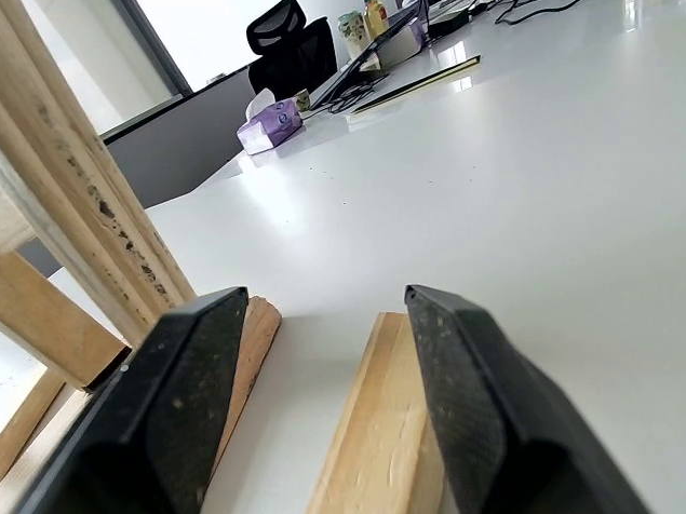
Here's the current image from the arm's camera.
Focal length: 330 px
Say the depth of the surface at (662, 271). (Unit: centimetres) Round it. 13 cm.
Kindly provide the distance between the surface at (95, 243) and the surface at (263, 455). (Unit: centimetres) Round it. 11 cm.
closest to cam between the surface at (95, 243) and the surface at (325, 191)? The surface at (95, 243).
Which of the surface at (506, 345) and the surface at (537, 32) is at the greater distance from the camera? The surface at (537, 32).
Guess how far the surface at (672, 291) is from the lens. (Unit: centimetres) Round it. 12 cm.
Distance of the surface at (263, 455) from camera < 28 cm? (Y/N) Y.
